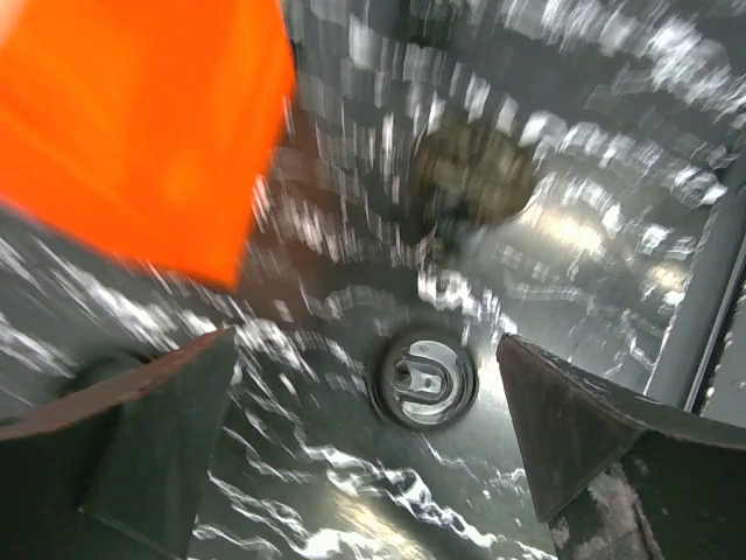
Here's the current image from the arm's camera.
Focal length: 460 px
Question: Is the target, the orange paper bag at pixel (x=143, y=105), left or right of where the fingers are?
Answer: Left.

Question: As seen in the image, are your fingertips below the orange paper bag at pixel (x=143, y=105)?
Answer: Yes.

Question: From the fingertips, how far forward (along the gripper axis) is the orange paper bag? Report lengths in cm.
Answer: 12.0 cm.

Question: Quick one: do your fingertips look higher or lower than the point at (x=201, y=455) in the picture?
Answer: Higher.

